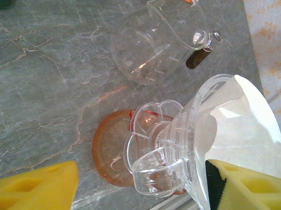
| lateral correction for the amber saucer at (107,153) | left: 4.4 cm |
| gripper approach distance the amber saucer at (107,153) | 11.3 cm |
